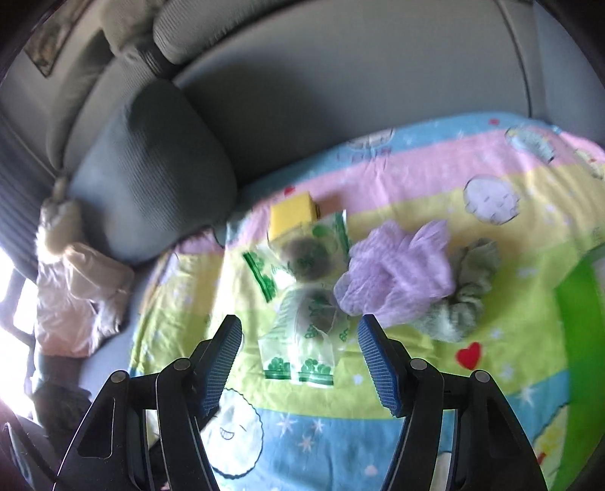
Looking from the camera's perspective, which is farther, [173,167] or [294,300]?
[173,167]

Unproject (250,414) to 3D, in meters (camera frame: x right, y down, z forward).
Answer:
(-0.056, 0.174, 0.214)

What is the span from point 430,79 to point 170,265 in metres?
0.637

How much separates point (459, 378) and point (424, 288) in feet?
0.286

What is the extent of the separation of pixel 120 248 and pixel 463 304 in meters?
0.644

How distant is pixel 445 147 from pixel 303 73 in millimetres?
286

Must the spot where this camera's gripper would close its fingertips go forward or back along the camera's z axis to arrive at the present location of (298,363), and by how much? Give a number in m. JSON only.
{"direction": "forward", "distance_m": 0.042}

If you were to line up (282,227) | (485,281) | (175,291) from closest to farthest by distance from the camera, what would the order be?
(485,281), (282,227), (175,291)

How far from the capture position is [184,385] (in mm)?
65

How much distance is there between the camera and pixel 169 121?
31.4 centimetres

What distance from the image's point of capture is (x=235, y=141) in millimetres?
450

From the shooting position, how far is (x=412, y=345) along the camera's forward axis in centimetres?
18.0

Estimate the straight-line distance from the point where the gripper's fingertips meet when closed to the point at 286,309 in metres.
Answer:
0.067

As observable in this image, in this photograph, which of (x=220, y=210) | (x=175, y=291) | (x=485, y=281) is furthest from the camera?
(x=220, y=210)

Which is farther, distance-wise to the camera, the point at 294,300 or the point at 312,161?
the point at 312,161

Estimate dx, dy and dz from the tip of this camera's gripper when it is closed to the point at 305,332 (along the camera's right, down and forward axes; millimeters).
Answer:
(2, 19, 42)

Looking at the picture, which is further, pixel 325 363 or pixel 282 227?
pixel 282 227

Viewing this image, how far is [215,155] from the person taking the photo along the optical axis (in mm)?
394

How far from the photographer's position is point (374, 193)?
12.01 inches

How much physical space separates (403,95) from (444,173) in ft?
0.666

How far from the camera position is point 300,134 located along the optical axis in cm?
42.7

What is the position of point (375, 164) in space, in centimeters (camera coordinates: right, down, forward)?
(11.9, -15.1, 34.0)

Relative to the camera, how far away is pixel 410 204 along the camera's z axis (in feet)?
0.868

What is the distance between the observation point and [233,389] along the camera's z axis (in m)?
0.239

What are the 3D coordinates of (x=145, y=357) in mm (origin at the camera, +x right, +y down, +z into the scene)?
(-267, 169, 310)

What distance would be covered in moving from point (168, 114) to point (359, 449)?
0.540 m

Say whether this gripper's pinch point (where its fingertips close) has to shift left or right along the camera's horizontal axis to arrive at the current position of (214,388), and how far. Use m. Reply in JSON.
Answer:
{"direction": "left", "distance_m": 0.035}
